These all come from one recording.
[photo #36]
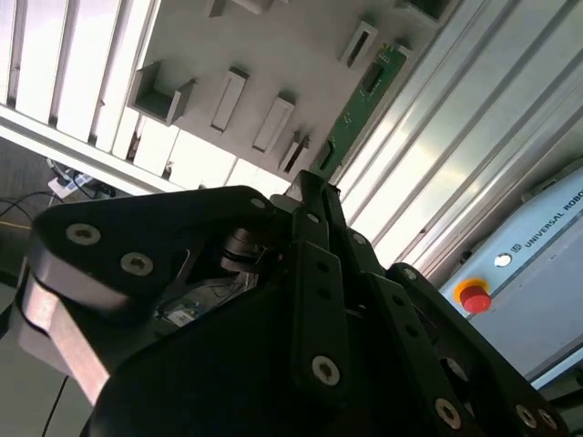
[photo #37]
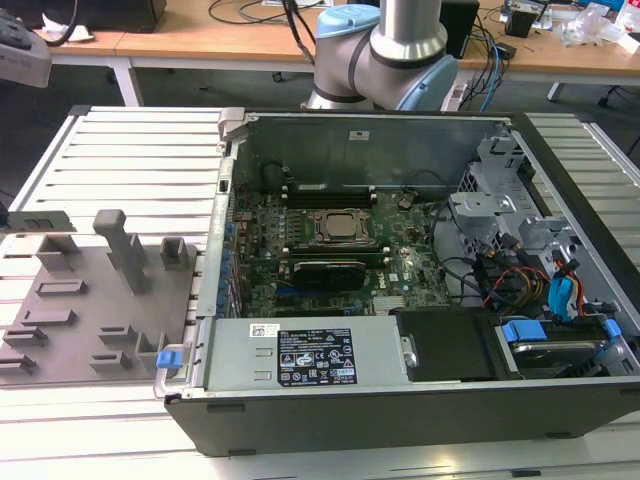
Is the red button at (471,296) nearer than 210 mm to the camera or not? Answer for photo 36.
No.
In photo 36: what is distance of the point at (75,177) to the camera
Approx. 1285 mm.
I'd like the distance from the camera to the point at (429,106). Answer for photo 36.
Approx. 332 mm.
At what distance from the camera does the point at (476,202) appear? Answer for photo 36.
Approx. 382 mm.
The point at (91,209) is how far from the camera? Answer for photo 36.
Approx. 80 mm.
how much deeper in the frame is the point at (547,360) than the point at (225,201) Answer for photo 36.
Approx. 352 mm.
